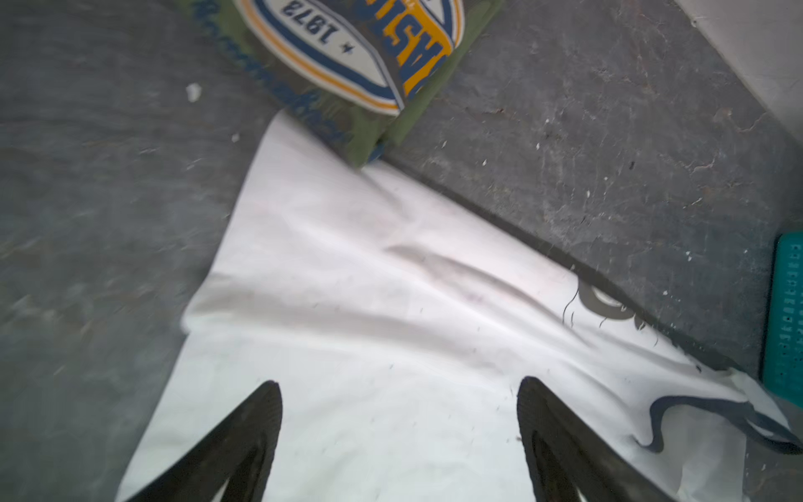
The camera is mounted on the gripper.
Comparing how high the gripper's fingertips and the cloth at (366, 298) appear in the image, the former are lower.
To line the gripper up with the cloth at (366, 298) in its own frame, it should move 2.3 cm left and 4.4 cm down.
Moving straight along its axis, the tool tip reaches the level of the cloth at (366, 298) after 11.1 cm.
